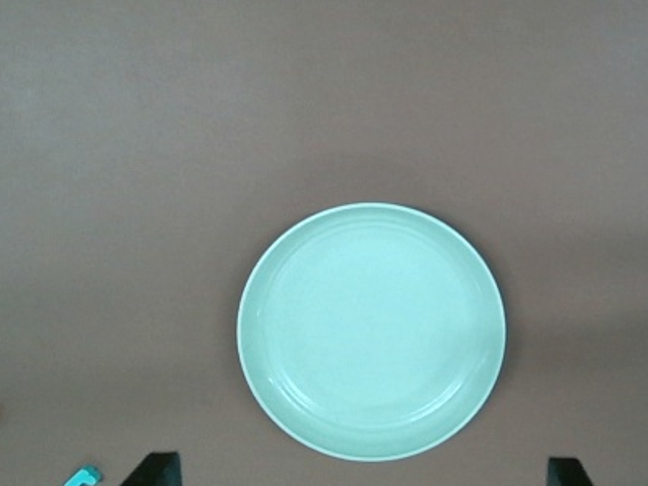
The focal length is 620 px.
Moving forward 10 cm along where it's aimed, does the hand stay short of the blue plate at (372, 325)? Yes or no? yes
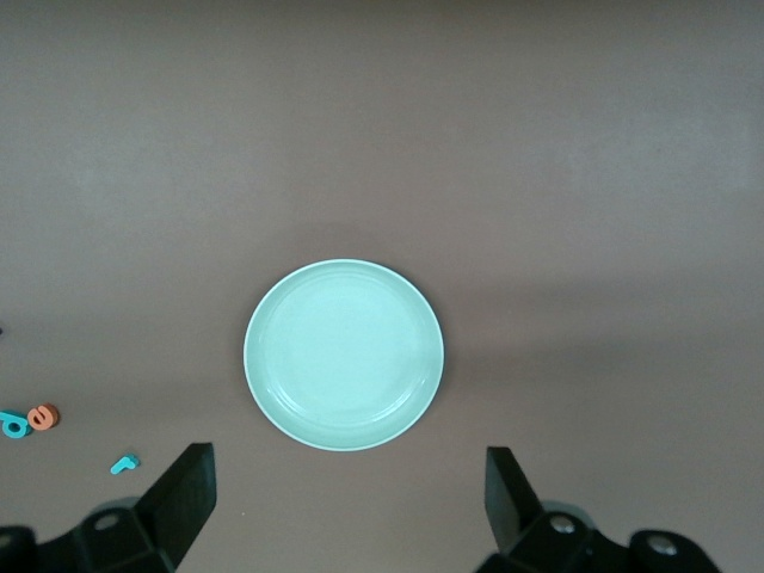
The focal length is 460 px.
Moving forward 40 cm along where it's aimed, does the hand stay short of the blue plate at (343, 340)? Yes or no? no
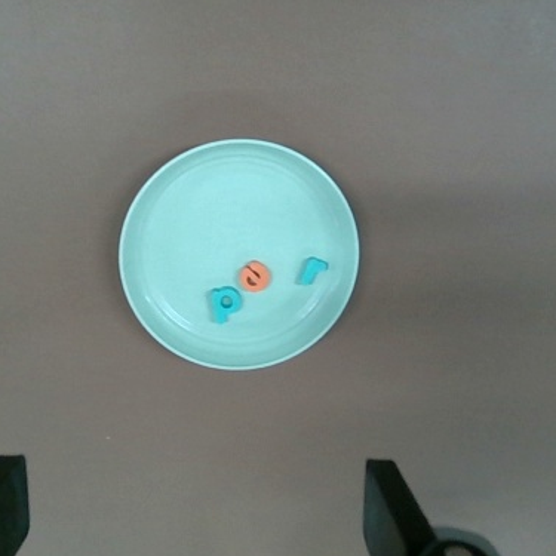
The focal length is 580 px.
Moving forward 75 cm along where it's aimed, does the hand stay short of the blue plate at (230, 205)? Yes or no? no
